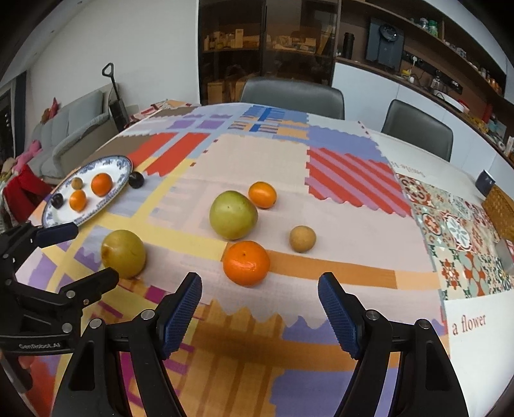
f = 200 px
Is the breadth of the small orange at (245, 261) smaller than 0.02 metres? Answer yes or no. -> no
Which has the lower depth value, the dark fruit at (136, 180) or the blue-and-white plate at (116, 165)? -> The dark fruit is in front.
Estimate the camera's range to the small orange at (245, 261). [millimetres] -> 156 millimetres.
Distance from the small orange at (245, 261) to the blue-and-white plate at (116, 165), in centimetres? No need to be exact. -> Estimated: 34 centimetres.
